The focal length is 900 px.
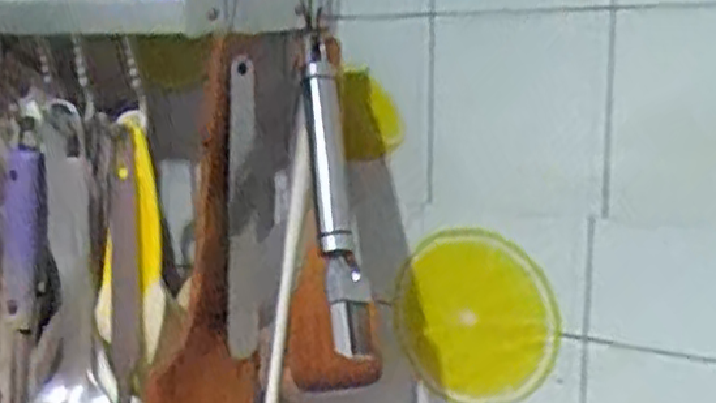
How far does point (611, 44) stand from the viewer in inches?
18.06

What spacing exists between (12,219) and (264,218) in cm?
20.2

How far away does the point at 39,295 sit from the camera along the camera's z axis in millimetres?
531

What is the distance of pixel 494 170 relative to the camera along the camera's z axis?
50.1 cm

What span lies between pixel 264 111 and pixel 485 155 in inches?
4.93

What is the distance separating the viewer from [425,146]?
1.719 ft

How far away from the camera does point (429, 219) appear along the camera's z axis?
0.518 metres

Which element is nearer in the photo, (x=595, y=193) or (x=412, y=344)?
(x=595, y=193)

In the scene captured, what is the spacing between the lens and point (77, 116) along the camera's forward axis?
1.611ft

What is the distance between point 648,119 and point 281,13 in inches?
8.00

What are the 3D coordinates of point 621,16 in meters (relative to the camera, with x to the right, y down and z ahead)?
(0.131, -0.092, 0.453)

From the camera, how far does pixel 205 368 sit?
1.571ft

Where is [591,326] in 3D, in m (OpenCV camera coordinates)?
(0.123, 0.066, 0.477)

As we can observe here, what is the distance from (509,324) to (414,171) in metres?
0.101

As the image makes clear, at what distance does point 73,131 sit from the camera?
19.42 inches

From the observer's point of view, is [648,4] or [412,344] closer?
[648,4]

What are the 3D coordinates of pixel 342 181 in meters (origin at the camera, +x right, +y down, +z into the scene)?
(-0.009, -0.011, 0.488)

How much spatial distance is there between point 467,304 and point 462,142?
91 mm

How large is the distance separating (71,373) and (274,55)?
0.222 m

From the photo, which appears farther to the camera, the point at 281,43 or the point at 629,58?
the point at 281,43

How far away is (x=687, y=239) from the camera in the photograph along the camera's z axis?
1.474ft
